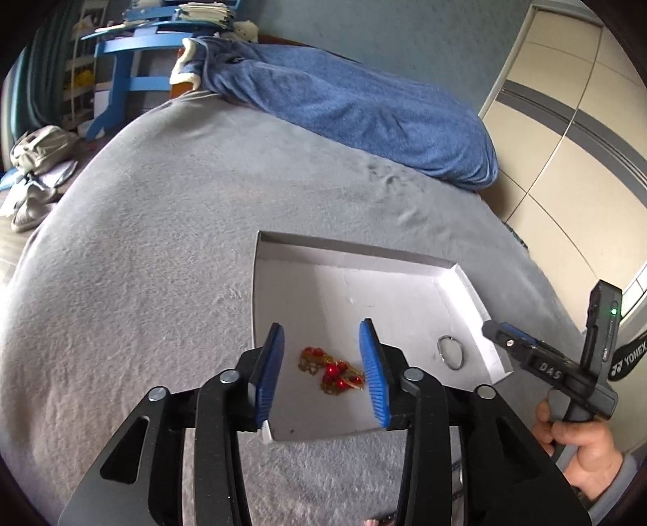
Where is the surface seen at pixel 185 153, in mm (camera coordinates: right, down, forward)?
(-246, -204, 362)

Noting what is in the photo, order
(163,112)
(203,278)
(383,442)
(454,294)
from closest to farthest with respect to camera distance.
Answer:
1. (383,442)
2. (203,278)
3. (454,294)
4. (163,112)

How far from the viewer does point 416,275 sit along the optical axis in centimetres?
33.8

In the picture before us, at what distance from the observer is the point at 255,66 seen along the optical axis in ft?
2.119

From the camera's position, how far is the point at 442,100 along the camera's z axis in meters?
0.907

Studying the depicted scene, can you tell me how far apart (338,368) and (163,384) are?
14.0 cm

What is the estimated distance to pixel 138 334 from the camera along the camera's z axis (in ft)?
0.507

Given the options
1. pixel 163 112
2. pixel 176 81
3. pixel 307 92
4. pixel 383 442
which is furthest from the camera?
pixel 307 92

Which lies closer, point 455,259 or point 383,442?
point 383,442

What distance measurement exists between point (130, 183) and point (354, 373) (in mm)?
364

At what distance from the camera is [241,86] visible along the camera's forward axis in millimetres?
644

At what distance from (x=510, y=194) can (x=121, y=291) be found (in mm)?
1887

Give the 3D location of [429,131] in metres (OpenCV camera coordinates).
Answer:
(0.430, -0.554, 0.842)

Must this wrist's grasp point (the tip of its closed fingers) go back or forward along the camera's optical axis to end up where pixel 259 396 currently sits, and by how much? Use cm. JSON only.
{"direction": "back", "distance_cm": 6.0}

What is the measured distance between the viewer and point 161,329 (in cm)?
16.9

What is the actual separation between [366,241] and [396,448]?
27.8 centimetres

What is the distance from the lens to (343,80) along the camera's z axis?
0.828m

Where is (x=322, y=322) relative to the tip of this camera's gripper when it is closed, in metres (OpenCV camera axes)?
(-0.002, 0.018, 0.104)

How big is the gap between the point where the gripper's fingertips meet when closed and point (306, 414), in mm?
86

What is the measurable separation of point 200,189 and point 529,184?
1.752 meters

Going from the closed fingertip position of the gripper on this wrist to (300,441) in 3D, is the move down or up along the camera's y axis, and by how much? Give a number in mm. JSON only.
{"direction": "down", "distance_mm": 91}

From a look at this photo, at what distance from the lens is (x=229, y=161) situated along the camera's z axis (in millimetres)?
395

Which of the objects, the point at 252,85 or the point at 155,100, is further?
the point at 155,100

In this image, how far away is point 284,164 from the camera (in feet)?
1.489

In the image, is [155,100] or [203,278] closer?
[203,278]

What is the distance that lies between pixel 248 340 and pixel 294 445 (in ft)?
0.308

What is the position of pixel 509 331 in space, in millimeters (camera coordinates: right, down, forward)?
(176, 61, 183)
